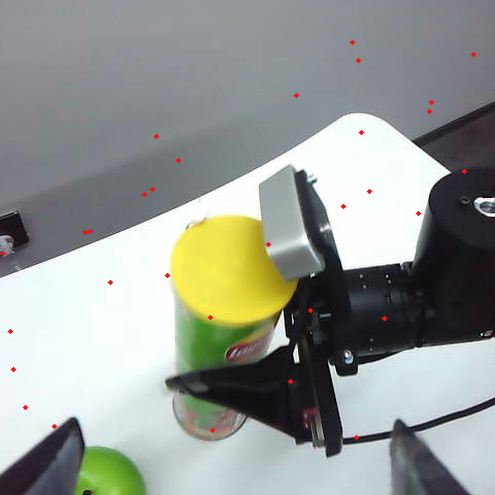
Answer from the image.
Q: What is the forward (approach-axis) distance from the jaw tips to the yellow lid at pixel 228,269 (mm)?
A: 144mm
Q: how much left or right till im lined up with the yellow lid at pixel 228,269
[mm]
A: left by 19mm
